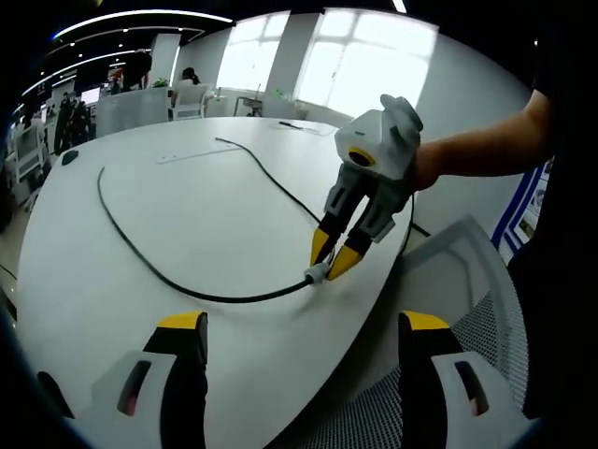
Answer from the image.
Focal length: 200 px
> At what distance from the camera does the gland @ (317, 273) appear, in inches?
~8.6 in
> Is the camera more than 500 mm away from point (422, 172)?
No
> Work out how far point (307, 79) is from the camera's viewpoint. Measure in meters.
~2.582 m
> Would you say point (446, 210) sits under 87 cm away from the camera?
No
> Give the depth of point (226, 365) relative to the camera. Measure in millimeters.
~151 mm
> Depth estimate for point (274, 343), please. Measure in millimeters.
~186 mm
